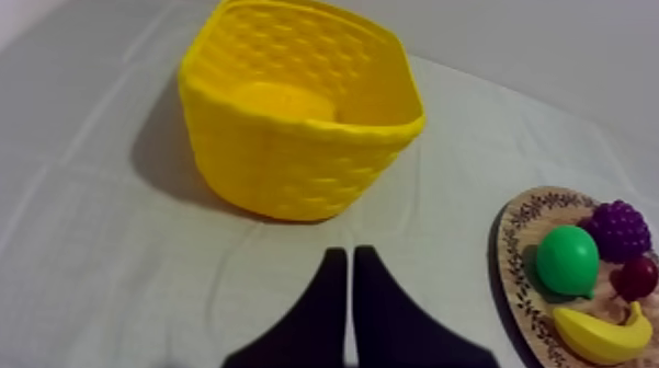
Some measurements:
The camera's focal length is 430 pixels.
From the camera's point of view, which is nearer: the spot at (545, 296) or the spot at (258, 21)?
The spot at (545, 296)
Find which of the spot at (325, 164) and the spot at (526, 255) lies farther from the camera.
The spot at (526, 255)
For the log: distance between the spot at (545, 296) and the spot at (523, 299)?
0.04 m
I'm trying to tell which is farther from the camera, the spot at (290, 250) or the spot at (334, 107).
The spot at (334, 107)
Tell me the distance from the viewpoint to the spot at (523, 299).
0.36 m
